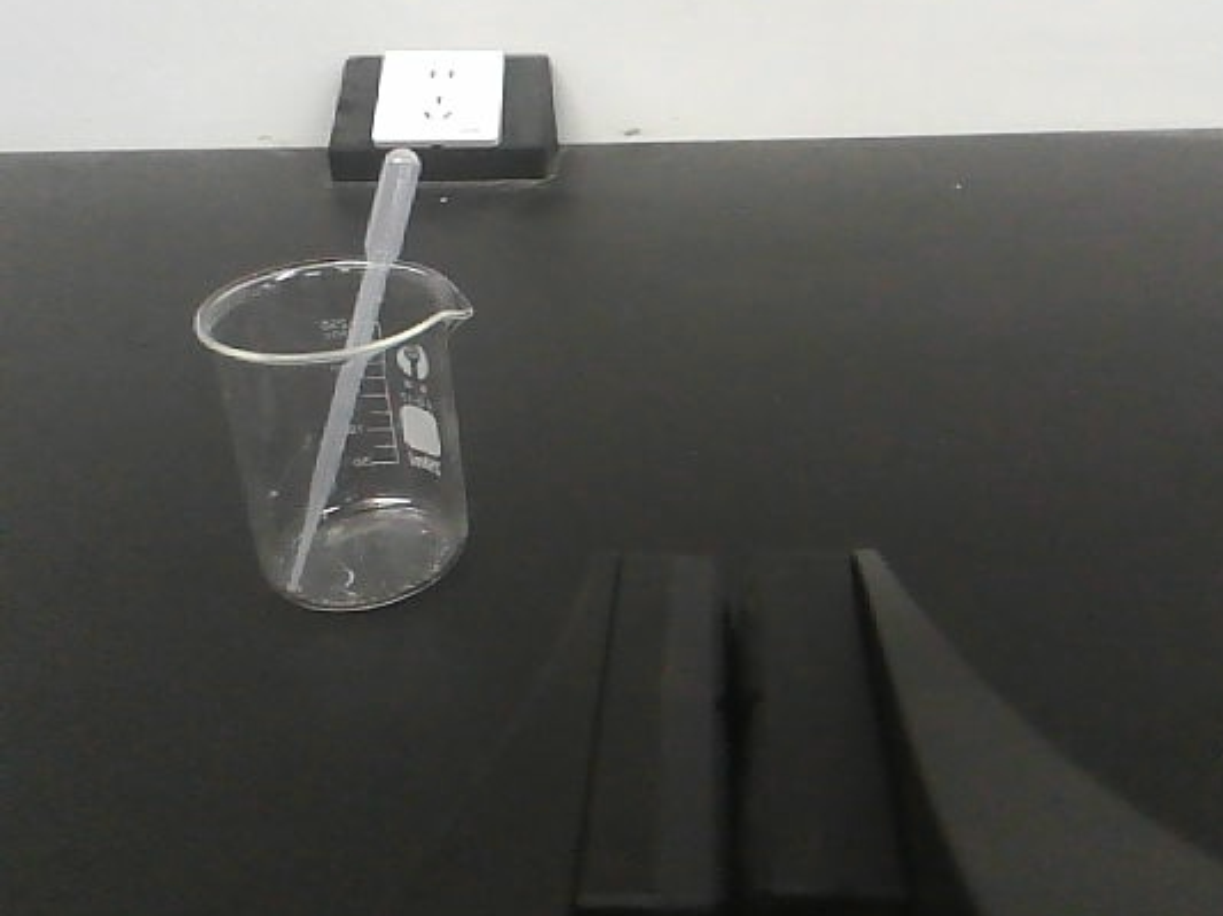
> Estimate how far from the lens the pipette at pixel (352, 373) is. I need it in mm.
334mm.
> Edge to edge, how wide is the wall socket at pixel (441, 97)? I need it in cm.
8.7cm.
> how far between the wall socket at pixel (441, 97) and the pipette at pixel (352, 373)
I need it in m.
0.516m.
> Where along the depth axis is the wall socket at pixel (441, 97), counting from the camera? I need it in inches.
31.8in.
